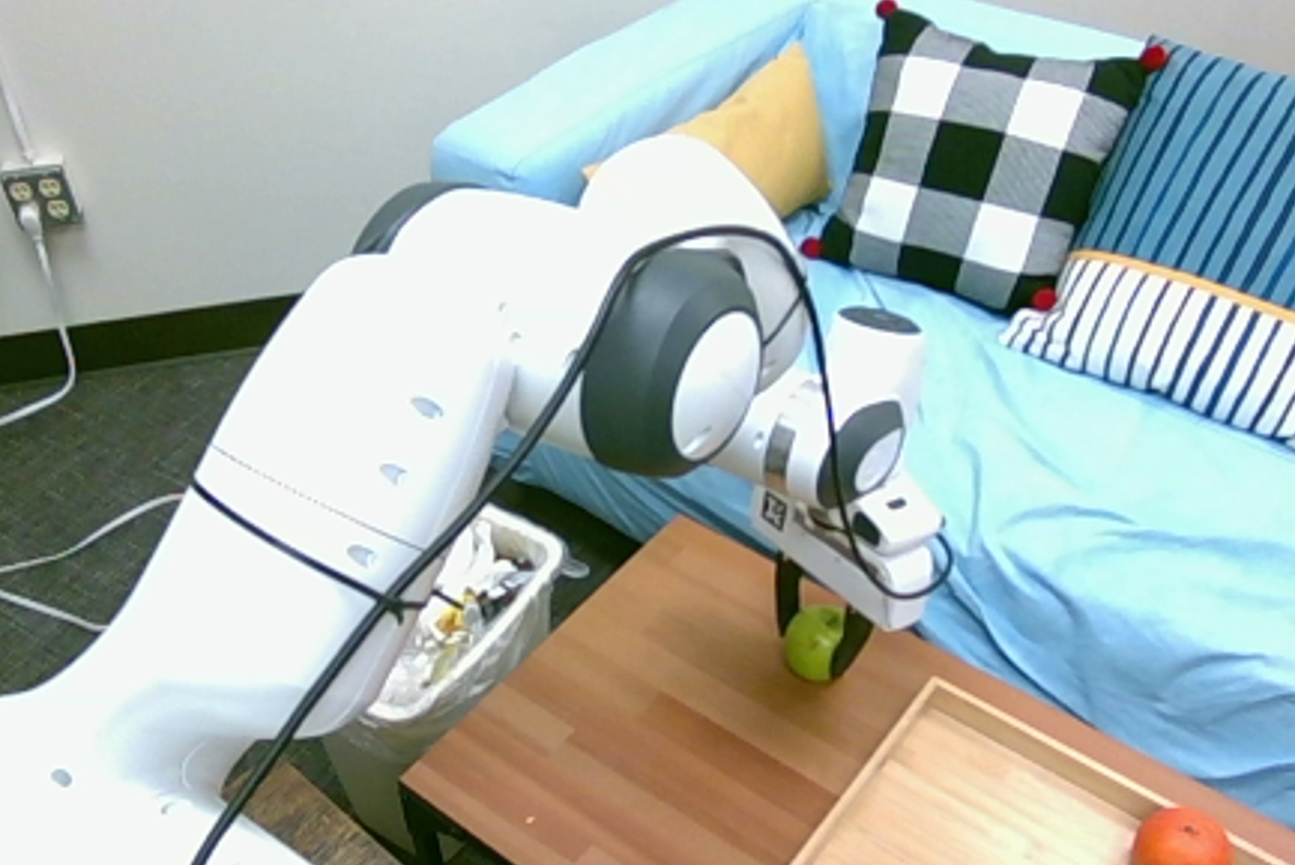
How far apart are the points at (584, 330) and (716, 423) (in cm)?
7.3
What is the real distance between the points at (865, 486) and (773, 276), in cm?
30.7
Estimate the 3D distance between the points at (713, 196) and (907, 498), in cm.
46.7
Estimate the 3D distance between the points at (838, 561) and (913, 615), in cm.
8.1
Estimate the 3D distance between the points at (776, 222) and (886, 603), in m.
0.45
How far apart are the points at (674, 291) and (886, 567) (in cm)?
52.7
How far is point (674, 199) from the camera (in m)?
0.59
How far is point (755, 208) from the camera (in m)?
0.61
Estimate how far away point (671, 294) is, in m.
0.51
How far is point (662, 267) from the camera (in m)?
0.52
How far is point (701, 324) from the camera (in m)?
0.51
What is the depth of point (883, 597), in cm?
99.9
